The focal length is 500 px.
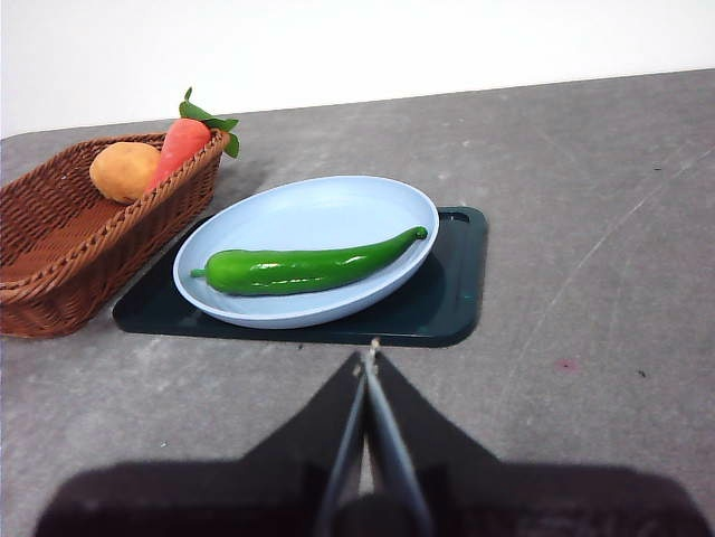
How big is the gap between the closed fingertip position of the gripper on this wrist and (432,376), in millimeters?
167

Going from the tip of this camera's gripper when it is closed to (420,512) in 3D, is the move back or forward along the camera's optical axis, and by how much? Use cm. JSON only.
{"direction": "back", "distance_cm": 5.2}

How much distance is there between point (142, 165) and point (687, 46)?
25.32 inches

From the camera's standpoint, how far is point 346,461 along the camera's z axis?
9.1 centimetres

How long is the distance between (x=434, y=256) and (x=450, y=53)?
41.2cm

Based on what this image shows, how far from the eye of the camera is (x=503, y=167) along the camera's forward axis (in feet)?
1.599

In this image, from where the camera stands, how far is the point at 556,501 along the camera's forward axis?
53mm

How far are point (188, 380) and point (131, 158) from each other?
0.272 meters

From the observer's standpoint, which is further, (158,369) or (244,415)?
(158,369)

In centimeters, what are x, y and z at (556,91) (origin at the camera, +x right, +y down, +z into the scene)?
(24.1, -22.3, 64.1)

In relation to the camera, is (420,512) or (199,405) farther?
(199,405)

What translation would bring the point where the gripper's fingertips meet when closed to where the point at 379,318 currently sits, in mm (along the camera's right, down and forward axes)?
(7, 3, 200)

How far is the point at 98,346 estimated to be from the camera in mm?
355

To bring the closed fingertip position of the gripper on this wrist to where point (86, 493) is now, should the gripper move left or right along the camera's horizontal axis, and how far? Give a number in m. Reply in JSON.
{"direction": "left", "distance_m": 0.030}

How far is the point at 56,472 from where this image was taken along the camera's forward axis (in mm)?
269

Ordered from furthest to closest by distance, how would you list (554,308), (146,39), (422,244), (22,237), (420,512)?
(146,39) > (22,237) > (422,244) > (554,308) > (420,512)

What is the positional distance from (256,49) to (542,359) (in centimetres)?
62.5

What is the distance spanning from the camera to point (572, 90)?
0.631m

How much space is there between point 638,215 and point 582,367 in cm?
16.8

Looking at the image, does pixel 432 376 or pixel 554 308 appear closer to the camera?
pixel 432 376

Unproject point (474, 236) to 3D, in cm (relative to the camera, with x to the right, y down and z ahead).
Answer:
(8.3, -2.3, 38.7)

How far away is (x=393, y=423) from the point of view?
9.0 centimetres

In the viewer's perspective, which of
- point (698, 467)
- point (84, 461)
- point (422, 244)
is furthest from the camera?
point (422, 244)

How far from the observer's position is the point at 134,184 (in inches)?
19.10

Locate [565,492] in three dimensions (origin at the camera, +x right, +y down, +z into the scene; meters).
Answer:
(0.021, 0.024, 0.054)

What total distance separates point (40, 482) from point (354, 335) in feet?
0.609

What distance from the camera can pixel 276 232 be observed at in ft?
1.396
